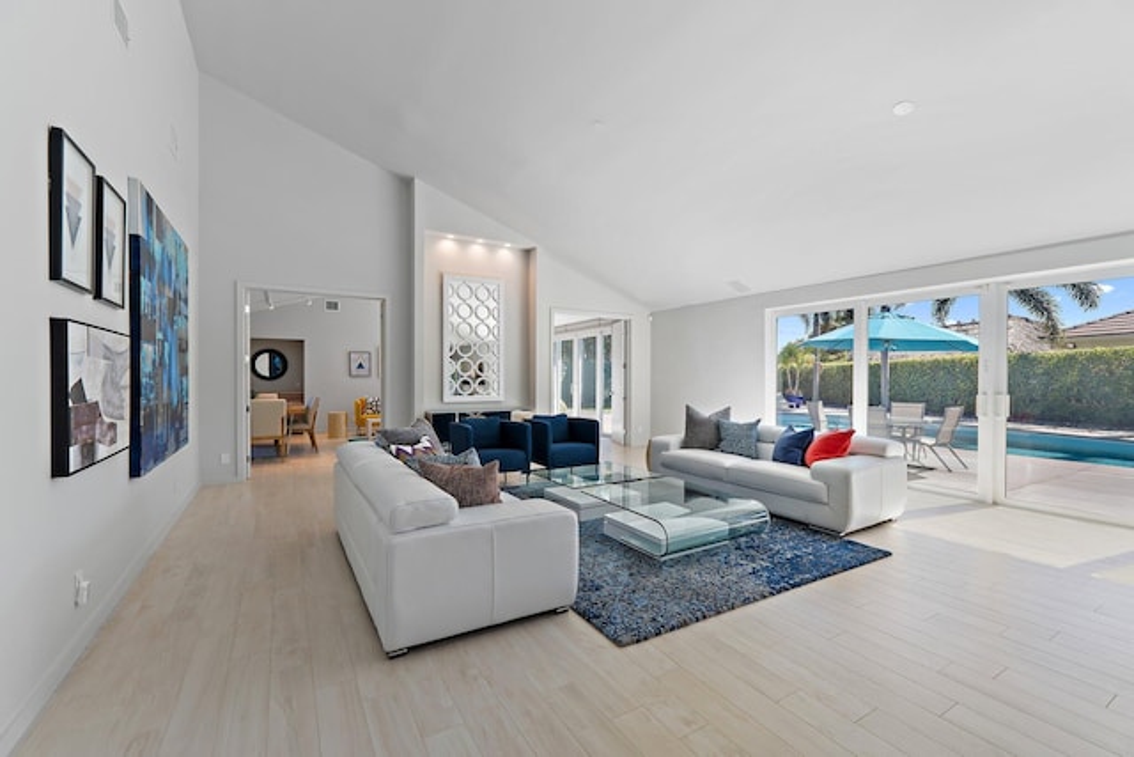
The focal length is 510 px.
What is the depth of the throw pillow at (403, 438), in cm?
378.9
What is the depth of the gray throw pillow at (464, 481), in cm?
256.2
